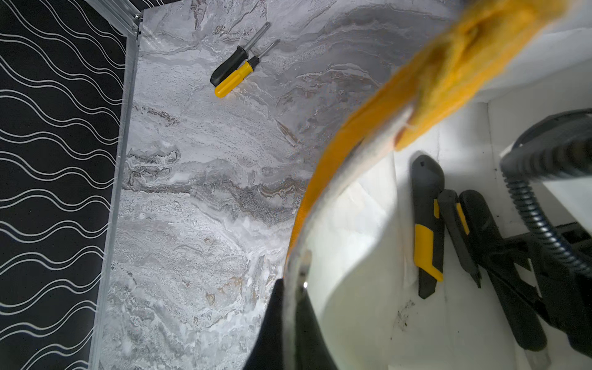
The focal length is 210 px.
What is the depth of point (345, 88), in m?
0.32
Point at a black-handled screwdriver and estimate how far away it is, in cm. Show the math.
Position in the image: (233, 62)
Edge pixels: (212, 83), (270, 23)
Span in the image = √((270 - 212)² + (83 - 23)²) = 83 px
Actual span ≈ 14.6 cm
Distance = focal length × actual span / span in the image = 210 × 14.6 / 83 = 36.9 cm
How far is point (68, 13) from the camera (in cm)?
37.3
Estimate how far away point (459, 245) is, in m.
0.23
